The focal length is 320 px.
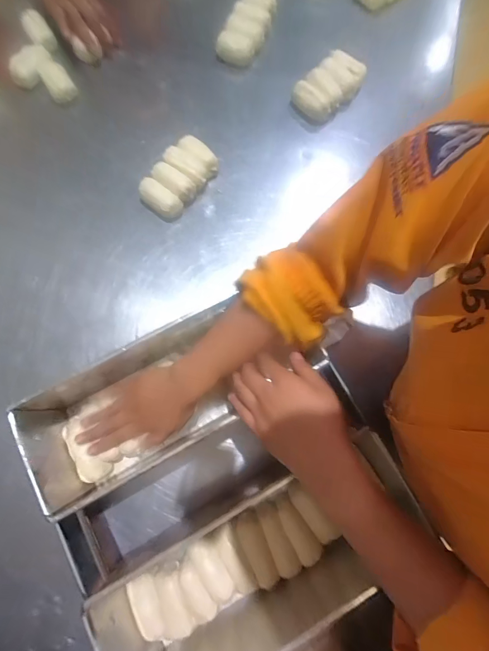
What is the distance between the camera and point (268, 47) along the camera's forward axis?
0.663 meters

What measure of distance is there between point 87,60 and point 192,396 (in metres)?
0.721

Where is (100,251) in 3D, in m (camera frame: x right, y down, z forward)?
(-0.254, -0.130, 0.567)

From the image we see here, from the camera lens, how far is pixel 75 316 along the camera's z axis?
0.562 meters

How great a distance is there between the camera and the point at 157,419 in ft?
1.354

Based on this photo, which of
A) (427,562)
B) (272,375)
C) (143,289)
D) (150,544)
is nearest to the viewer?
(427,562)

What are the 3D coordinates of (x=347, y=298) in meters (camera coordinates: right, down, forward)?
(0.097, -0.026, 0.305)

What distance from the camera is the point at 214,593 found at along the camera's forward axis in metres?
0.405

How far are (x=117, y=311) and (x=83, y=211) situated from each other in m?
0.195

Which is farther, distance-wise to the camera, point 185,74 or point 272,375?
point 185,74

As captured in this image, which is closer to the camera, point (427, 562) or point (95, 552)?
point (427, 562)

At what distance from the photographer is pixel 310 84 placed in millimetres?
603

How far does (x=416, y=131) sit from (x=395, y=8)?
2.671 feet

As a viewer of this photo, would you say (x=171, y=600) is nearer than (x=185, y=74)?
Yes

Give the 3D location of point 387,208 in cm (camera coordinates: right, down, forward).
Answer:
(10.0, -8.2, 22.5)

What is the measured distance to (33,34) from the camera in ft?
2.128

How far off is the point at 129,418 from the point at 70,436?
0.104 meters

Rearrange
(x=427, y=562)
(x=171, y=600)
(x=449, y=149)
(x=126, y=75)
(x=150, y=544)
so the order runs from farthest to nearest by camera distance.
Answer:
(x=126, y=75), (x=150, y=544), (x=171, y=600), (x=427, y=562), (x=449, y=149)

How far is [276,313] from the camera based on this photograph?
30.6cm

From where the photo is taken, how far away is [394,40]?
2.625 ft

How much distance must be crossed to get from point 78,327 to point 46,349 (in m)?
0.064

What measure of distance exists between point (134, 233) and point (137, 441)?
35.6 cm

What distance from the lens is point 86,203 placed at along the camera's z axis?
1.925 feet
